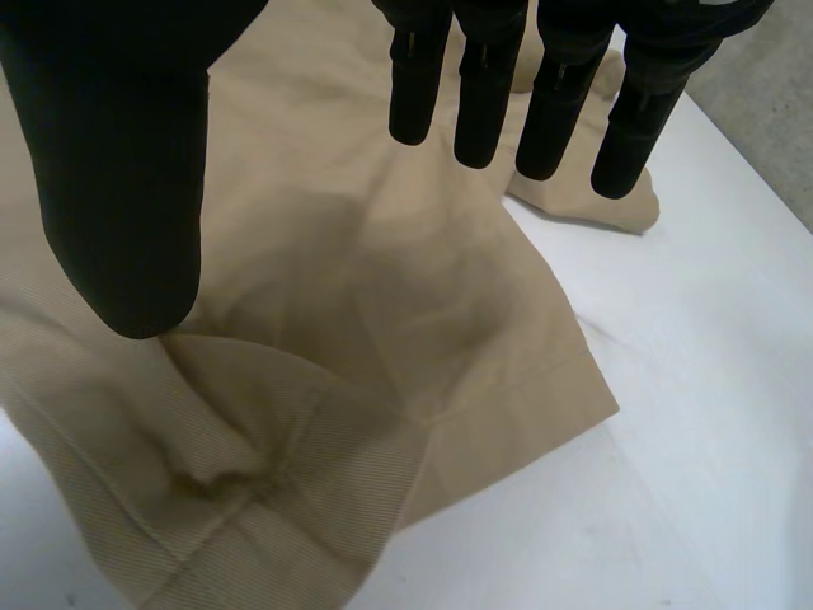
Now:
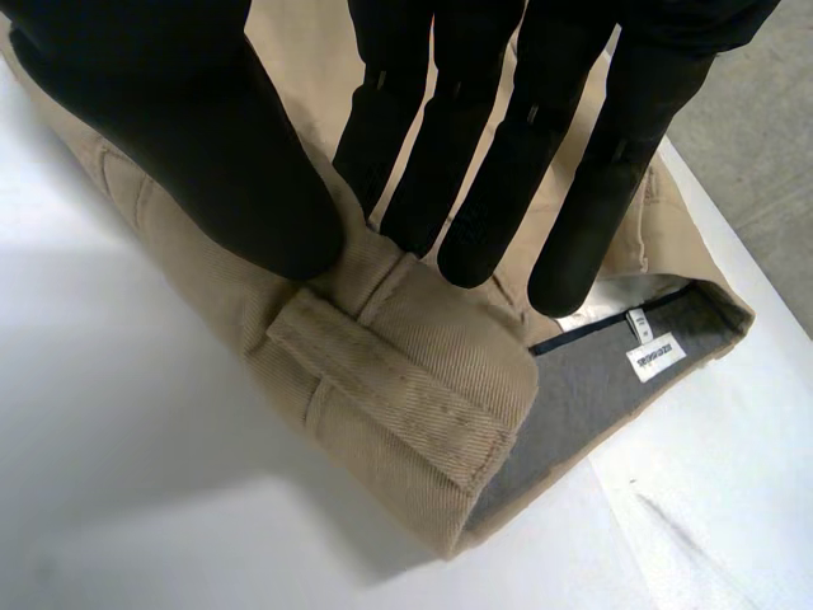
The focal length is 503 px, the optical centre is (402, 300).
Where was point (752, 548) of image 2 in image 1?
[660, 333]
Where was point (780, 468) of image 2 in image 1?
[697, 278]
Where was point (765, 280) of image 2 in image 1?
[711, 127]
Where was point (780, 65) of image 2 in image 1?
out of view
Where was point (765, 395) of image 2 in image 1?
[691, 226]
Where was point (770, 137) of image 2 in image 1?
out of view
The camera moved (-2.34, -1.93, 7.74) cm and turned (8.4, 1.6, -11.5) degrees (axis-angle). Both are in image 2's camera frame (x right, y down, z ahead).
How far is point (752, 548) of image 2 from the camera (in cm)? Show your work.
Match in image 1: (660, 333)
Lens distortion: small
With the camera's turn undone = (660, 333) rotated by (-8.4, -1.6, 11.5) degrees = (630, 458)
Shift in x = 630 - 752 = -122 px
Pixels from centre = 630 - 402 = 228 px
Depth = (focal length * move right - pixels from centre * move ahead) / shift = (503 * (-2.34) - 228 * 7.74) / (-122) = (-1177.02 - 1764.72) / (-122) = -2941.74 / (-122) = 24.1 cm
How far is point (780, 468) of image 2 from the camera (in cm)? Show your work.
Match in image 1: (697, 278)
Lens distortion: small
With the camera's turn undone = (697, 278) rotated by (-8.4, -1.6, 11.5) degrees = (673, 409)
Shift in x = 673 - 780 = -107 px
Pixels from centre = 673 - 402 = 271 px
Depth = (focal length * move right - pixels from centre * move ahead) / shift = (503 * (-2.34) - 271 * 7.74) / (-107) = (-1177.02 - 2097.54) / (-107) = -3274.56 / (-107) = 30.6 cm
